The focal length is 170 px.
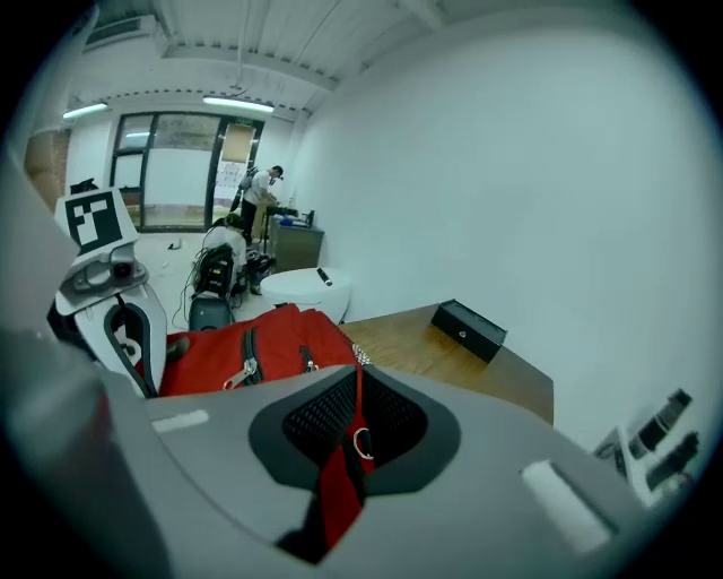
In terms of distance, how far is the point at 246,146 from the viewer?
8.611 ft

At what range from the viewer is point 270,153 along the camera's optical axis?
2836mm

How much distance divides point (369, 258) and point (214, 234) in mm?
1247

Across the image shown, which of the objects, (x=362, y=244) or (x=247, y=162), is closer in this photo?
(x=362, y=244)

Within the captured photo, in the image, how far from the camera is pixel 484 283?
0.58 m

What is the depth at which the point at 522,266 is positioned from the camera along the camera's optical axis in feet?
1.54

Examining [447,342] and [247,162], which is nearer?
[447,342]

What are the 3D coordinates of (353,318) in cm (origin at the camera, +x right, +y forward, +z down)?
(-8.1, 132.4, 25.7)

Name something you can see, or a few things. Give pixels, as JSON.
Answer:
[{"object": "metal ring", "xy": [362, 443]}]

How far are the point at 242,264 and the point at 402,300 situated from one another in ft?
4.35

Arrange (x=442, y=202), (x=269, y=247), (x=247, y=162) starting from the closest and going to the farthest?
(x=442, y=202) → (x=269, y=247) → (x=247, y=162)

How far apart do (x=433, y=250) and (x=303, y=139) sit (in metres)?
3.25

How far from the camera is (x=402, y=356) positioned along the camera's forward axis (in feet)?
1.31

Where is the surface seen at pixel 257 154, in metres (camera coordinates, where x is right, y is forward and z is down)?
(-2.251, 2.745, -2.780)

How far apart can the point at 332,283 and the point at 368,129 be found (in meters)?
1.26

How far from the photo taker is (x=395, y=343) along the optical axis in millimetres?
441

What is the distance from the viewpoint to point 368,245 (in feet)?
3.78

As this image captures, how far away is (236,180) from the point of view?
2.90 meters
